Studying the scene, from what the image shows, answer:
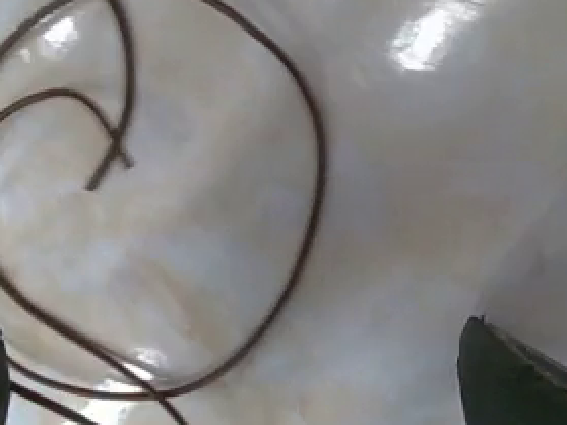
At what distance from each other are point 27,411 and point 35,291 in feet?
0.110

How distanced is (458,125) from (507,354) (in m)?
0.043

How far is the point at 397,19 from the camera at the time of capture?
0.473 ft

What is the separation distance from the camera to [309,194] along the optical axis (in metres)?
0.158

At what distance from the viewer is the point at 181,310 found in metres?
0.174

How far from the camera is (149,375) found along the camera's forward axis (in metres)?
0.181

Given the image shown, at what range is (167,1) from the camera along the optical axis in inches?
6.20

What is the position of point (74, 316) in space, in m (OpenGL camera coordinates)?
(-0.049, -0.024, -0.184)

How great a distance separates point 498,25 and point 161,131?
0.227ft

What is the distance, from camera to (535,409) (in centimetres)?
11.2

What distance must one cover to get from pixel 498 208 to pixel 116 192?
8.0cm

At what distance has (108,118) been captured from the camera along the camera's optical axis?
16.8 cm

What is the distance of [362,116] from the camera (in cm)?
15.0

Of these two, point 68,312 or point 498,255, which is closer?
point 498,255

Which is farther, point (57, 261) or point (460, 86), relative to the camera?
point (57, 261)

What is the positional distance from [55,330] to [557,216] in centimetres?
11.5

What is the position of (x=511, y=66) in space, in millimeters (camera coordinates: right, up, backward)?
(39, 25, -140)

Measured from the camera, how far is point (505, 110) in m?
0.142

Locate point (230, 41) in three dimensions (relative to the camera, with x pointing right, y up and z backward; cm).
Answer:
(-1.0, 3.3, -15.5)

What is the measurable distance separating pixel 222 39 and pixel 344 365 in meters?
0.070
